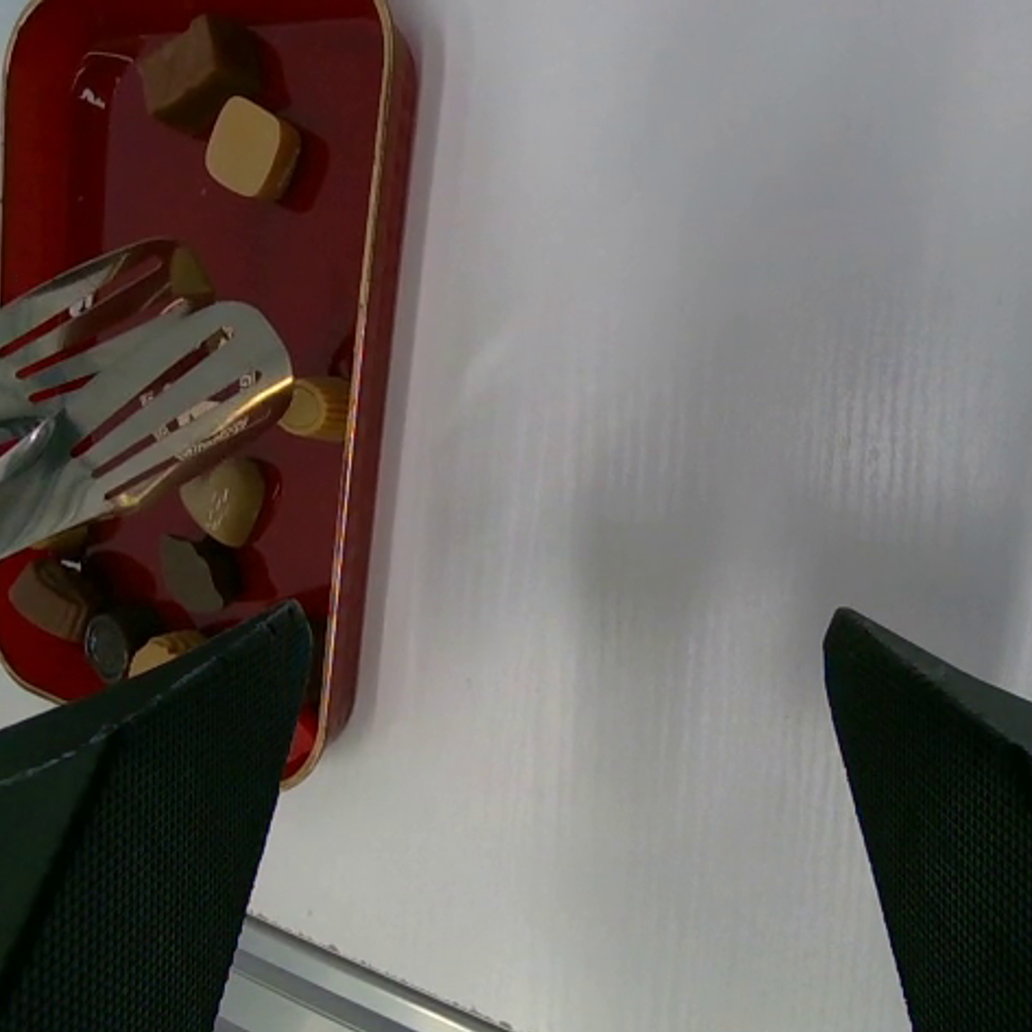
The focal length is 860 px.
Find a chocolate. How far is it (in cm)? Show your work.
Position in the image: (230, 498)
Opposite edges: (199, 523), (265, 485)
Size in the image = √((265 - 199)² + (523 - 485)²) = 76 px
Actual size ≈ 2.4 cm
Distance = focal length × actual size / size in the image = 860 × 2.4 / 76 = 27.2 cm
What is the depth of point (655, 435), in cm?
21.2
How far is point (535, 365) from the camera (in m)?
0.226
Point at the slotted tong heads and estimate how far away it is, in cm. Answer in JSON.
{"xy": [121, 402], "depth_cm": 19.9}
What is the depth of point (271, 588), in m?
0.272
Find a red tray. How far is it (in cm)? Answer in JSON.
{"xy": [369, 328], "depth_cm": 23.4}
